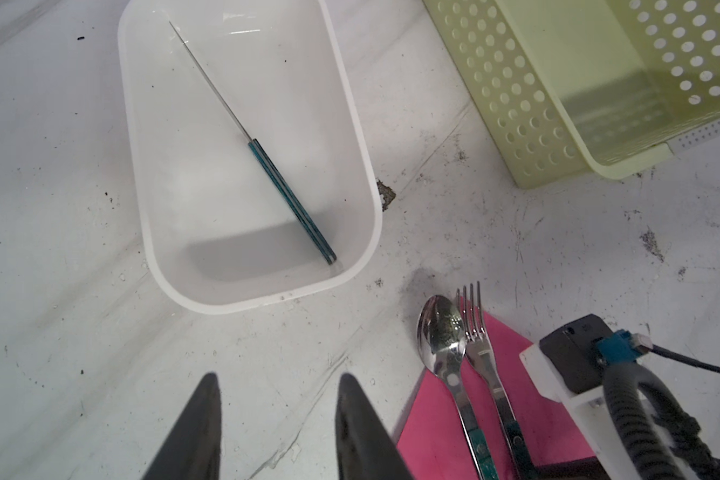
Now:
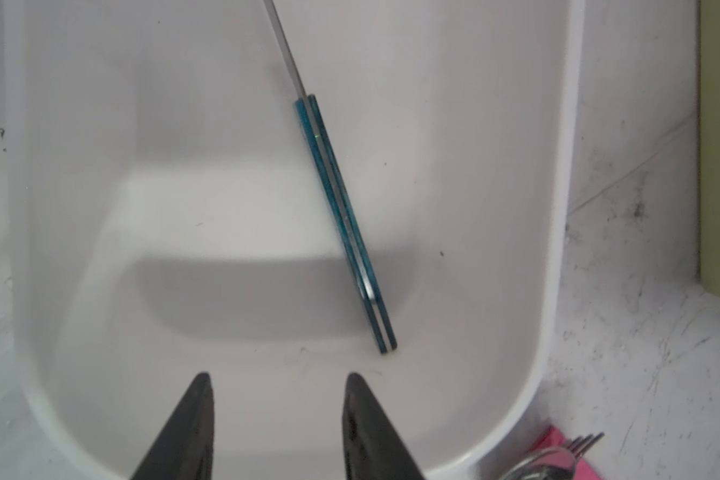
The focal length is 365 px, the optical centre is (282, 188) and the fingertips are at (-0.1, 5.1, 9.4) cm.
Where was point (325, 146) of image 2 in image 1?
[269, 162]
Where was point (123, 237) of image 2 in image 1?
[179, 234]
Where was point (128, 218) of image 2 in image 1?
[179, 224]
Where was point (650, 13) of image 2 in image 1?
[424, 60]
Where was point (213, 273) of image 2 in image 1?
[227, 244]
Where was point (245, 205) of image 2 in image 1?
[236, 204]
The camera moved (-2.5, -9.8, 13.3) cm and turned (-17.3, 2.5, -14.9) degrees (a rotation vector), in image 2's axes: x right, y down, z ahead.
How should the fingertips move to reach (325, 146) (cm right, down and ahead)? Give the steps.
In image 1: (269, 162)
Lens distortion: small
With the camera's turn undone = (269, 162) rotated by (17.3, -2.5, 14.9) degrees = (274, 41)
Shift in y = 41 − 146 = -105 px
Pixels from centre = 41 − 188 = -147 px
Depth = (focal length × move down − pixels from centre × move ahead) / shift = (365 × (-9.8) − (-147) × 13.3) / (-105) = (-3577 − (-1955.1)) / (-105) = -1621.9 / (-105) = 15.4 cm
Right of the camera ≈ 1.8 cm
Down from the camera ≈ -1.6 cm
From the fingertips = (right, down, depth) − fingertips = (1.8, -1.6, 15.4) − (-0.1, 5.1, 9.4) = (1.9, -6.7, 6.0) cm
Would the fingertips close on that exact spot? no
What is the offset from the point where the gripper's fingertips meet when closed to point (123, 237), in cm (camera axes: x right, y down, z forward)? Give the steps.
In image 1: (179, 234)
Lens distortion: small
With the camera's turn undone = (179, 234) rotated by (17.3, -2.5, 14.9) degrees = (165, 93)
Shift in y = 93 − 237 = -144 px
Pixels from centre = 93 − 188 = -95 px
Depth = (focal length × move down − pixels from centre × move ahead) / shift = (365 × (-9.8) − (-95) × 13.3) / (-144) = (-3577 − (-1263.5)) / (-144) = -2313.5 / (-144) = 16.1 cm
Right of the camera ≈ -7.0 cm
Down from the camera ≈ 2.0 cm
From the fingertips = (right, down, depth) − fingertips = (-7.0, 2.0, 16.1) − (-0.1, 5.1, 9.4) = (-6.9, -3.1, 6.7) cm
Would the fingertips close on that exact spot? no
